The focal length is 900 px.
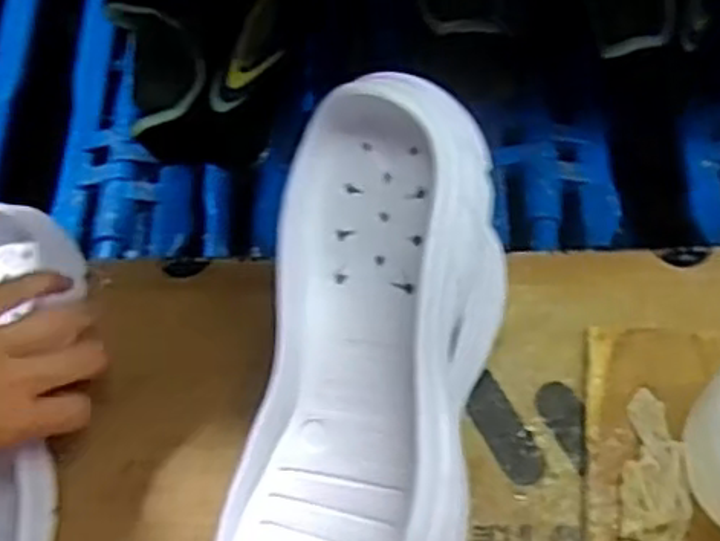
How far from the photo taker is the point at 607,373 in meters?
0.464

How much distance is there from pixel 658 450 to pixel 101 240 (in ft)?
1.206

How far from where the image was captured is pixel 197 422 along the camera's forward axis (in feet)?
1.624

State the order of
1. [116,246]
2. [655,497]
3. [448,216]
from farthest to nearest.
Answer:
[116,246]
[655,497]
[448,216]

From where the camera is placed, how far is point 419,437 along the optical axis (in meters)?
0.340

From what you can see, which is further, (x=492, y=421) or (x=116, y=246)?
(x=116, y=246)

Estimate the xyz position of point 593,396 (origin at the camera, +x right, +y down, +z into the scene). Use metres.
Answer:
(0.124, 0.067, 0.462)

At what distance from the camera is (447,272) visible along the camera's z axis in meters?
0.348

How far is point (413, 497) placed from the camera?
0.338m

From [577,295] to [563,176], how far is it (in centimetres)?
11.2

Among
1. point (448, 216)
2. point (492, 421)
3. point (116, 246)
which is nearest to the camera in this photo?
point (448, 216)

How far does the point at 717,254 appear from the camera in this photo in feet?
1.621

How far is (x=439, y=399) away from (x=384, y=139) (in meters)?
0.111

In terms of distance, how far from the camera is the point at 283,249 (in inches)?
14.81

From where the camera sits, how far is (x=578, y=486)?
1.454 feet

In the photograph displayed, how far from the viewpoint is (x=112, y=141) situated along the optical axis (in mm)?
637

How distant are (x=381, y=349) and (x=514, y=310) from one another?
14.6cm

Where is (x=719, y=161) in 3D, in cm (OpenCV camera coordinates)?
(23.4, -7.1, 57.0)

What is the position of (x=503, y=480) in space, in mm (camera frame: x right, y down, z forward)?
(75, 109, 453)

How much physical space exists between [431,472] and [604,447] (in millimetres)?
144

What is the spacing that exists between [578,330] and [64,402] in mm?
267

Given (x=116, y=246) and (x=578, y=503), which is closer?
(x=578, y=503)
